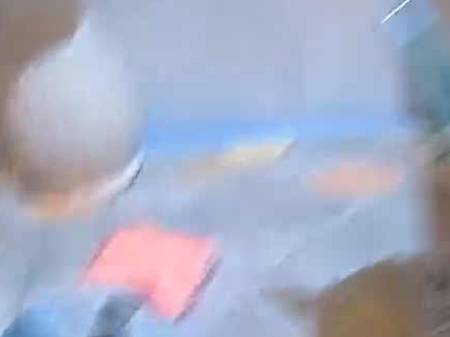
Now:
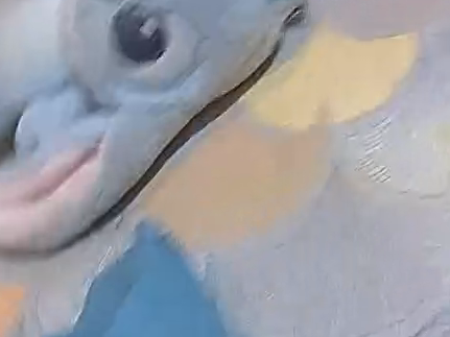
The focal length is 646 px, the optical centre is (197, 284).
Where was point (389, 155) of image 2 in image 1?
out of view
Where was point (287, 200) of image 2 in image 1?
out of view
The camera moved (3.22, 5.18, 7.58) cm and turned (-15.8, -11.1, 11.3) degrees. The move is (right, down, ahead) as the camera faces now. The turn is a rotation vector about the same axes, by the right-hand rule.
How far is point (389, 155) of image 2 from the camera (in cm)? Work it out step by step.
Same point in image 1: out of view, so can't triangulate
Depth ≈ 15.7 cm
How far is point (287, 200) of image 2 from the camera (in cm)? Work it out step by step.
Same point in image 1: out of view, so can't triangulate
Depth ≈ 16.5 cm
